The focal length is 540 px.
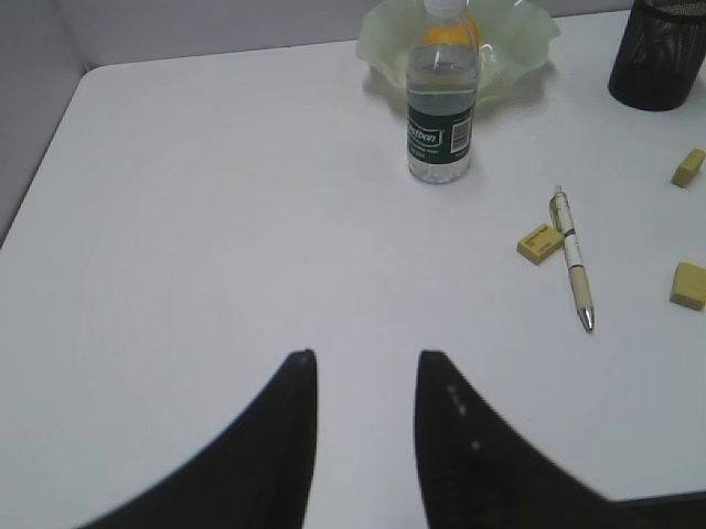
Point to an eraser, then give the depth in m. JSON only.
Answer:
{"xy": [539, 244], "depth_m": 0.435}

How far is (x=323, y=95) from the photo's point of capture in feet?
2.015

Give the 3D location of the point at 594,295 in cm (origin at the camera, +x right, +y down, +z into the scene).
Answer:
(18.1, 3.8, 41.1)

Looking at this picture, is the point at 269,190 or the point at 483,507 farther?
the point at 269,190

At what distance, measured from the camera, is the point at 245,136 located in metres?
0.574

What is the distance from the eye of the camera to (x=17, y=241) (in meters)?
0.492

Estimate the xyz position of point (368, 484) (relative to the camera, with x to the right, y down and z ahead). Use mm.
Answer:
(10, 145, 332)

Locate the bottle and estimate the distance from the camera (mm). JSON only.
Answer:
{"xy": [441, 105], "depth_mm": 443}

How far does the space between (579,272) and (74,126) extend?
541mm

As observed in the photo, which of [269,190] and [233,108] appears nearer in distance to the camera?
[269,190]

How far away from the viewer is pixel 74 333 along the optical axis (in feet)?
1.383

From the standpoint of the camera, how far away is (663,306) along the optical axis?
0.400 meters

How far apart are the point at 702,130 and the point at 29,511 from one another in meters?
0.631

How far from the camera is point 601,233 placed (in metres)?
0.451

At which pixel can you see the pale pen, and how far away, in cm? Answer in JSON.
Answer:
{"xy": [574, 259], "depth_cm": 43.3}

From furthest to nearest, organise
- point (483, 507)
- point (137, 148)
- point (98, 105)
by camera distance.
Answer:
1. point (98, 105)
2. point (137, 148)
3. point (483, 507)

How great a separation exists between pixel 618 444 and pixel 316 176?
332 millimetres

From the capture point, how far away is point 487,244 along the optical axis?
1.483 feet

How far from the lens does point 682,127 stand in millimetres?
533

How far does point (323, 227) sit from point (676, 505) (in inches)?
12.41
